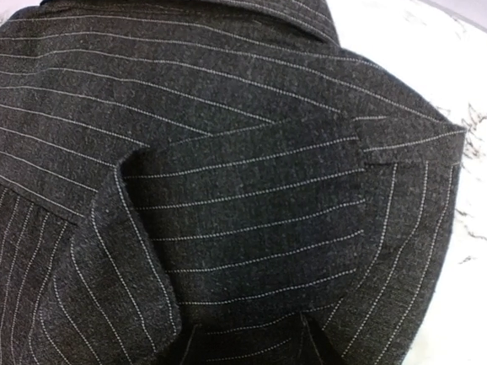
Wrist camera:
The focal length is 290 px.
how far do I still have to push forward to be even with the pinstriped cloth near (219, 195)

1.1 in

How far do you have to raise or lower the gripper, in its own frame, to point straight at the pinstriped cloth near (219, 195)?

1.7 in up

